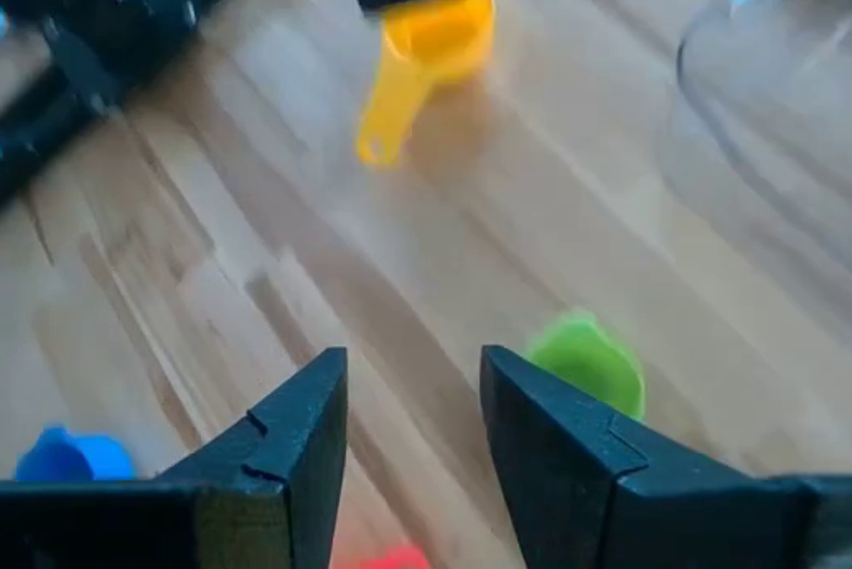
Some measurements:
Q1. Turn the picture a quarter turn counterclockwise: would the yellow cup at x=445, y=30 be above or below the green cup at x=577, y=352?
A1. below

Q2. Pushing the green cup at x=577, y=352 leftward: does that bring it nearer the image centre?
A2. yes

